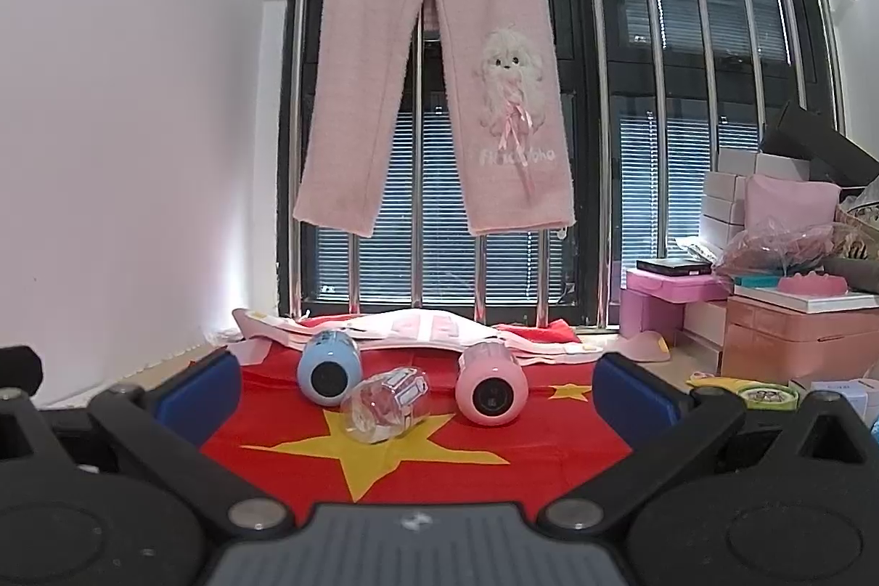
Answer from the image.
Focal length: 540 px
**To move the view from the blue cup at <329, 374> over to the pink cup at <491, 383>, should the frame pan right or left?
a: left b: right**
b: right

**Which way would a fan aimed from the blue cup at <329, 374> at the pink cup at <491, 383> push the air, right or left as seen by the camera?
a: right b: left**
a: right

